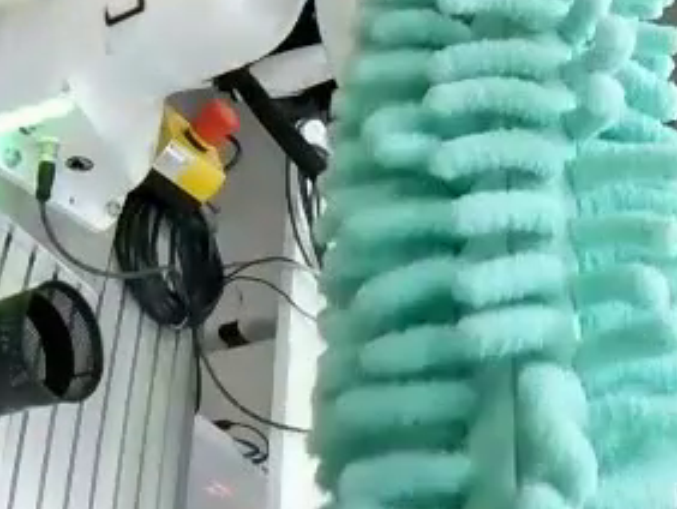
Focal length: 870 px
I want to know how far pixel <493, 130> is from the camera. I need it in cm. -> 14.0 centimeters.
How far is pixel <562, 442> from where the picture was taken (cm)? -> 11.6 centimeters.
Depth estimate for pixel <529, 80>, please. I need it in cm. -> 14.2 centimeters.
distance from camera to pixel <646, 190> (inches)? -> 5.5 inches.
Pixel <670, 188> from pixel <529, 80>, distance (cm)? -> 3.1 centimeters.
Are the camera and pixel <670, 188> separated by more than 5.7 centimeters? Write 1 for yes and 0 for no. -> 1
